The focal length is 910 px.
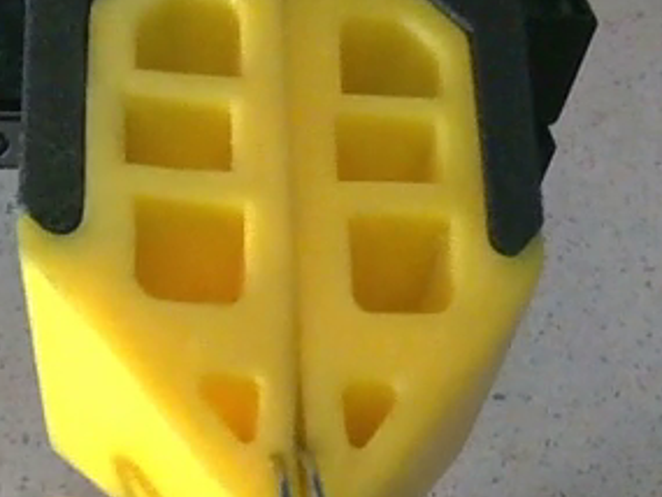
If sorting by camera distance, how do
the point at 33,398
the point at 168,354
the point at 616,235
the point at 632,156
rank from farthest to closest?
the point at 632,156 > the point at 616,235 > the point at 33,398 > the point at 168,354

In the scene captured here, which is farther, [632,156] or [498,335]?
[632,156]

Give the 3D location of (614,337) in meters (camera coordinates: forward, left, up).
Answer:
(0.406, -0.126, -0.040)

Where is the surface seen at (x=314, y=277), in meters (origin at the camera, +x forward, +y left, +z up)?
(0.085, 0.002, -0.003)

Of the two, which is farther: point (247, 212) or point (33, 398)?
point (33, 398)

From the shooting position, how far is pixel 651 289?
0.428m

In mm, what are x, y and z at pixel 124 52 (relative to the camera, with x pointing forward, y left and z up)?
(91, 20, 19)

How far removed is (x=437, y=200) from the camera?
9.1 centimetres

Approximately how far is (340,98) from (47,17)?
0.030m

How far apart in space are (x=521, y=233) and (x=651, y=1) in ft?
1.767

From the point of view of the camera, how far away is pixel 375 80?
0.103 m

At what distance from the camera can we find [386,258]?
9.2 centimetres

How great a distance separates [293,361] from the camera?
0.268 ft

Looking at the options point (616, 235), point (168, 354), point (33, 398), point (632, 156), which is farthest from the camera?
point (632, 156)

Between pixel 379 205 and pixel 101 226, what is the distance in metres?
0.026

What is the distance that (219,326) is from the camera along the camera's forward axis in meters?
0.081

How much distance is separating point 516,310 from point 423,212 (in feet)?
0.043

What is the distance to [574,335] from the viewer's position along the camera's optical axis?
403 millimetres

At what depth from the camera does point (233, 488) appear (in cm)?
7.6

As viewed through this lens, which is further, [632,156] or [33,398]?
[632,156]

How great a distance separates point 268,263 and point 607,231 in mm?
389

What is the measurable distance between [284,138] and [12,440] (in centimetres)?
27.2

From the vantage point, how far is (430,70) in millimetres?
100
